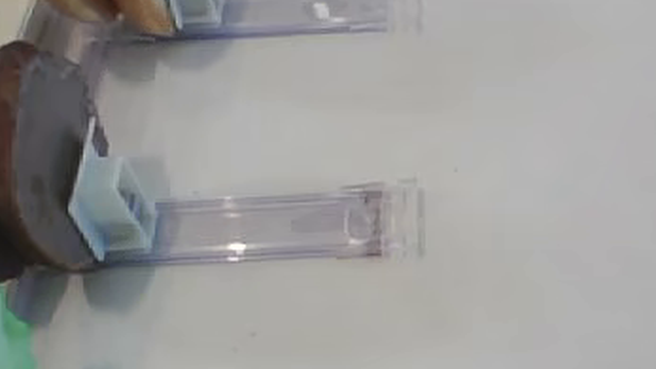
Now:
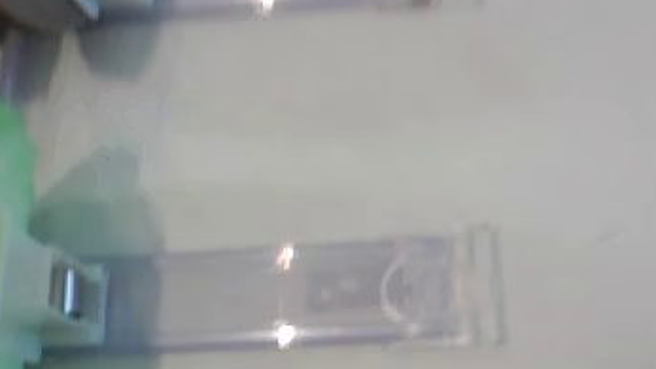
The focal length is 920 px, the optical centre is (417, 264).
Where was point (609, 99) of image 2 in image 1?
[526, 339]
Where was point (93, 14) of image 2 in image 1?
[99, 256]
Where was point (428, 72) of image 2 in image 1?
[376, 313]
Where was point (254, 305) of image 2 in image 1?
out of view
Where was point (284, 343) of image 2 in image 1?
out of view
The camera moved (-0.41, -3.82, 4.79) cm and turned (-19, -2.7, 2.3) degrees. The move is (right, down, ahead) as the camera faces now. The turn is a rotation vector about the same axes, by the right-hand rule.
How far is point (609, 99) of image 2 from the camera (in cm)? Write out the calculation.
Same point in image 1: (526, 339)
Lens distortion: small
With the camera's turn undone = (526, 339) rotated by (19, 2.7, -2.3) degrees = (571, 23)
Disparity in y = 23 - 99 = -76 px
Pixels from centre = 23 - 264 = -241 px
Depth = (focal length * move down - pixels from centre * move ahead) / disparity = (920 * (-3.82) - (-241) * 4.79) / (-76) = (-3514.4 - (-1154.39)) / (-76) = -2360.01 / (-76) = 31.1 cm
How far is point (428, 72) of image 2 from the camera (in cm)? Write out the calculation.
Same point in image 1: (376, 313)
Lens distortion: small
With the camera's turn undone = (376, 313) rotated by (19, 2.7, -2.3) degrees = (415, 2)
Disparity in y = 2 - 72 = -70 px
Pixels from centre = 2 - 264 = -262 px
Depth = (focal length * move down - pixels from centre * move ahead) / disparity = (920 * (-3.82) - (-262) * 4.79) / (-70) = (-3514.4 - (-1254.98)) / (-70) = -2259.42 / (-70) = 32.3 cm
